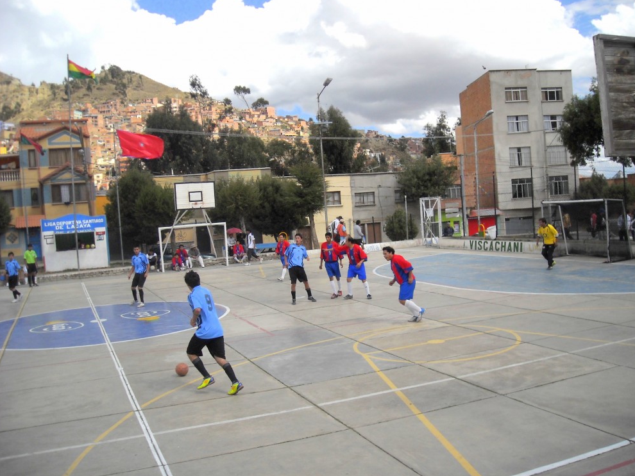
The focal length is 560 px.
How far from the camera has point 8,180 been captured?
163 ft

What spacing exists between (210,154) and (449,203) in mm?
37384

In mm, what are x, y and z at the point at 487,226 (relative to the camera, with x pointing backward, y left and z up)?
(-52324, -16028, 1088)

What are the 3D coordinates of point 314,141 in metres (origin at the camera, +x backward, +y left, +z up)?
(-75.74, 0.39, 13.19)

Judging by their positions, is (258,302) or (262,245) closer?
(258,302)

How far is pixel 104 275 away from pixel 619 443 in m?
29.7

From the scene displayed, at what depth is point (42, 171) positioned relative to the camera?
162ft

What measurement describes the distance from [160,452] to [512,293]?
1154 centimetres

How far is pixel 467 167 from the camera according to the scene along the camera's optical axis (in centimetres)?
5879

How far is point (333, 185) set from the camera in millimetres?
53464

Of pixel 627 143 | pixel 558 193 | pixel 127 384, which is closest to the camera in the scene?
pixel 627 143

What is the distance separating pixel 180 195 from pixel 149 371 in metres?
24.8

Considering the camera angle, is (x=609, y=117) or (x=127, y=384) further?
(x=127, y=384)

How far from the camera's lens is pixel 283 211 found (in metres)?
49.3

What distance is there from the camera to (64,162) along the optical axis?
4983 centimetres

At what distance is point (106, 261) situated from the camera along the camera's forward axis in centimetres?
3308

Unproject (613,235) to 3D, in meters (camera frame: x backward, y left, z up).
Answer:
(-21.03, -11.20, 0.10)

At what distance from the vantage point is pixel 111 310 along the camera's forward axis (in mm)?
17259

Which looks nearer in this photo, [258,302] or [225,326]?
[225,326]

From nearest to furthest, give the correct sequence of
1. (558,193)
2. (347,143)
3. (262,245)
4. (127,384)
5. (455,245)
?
(127,384)
(455,245)
(262,245)
(558,193)
(347,143)

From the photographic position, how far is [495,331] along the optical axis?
1069cm

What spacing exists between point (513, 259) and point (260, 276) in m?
10.9

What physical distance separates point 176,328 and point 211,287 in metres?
7.66
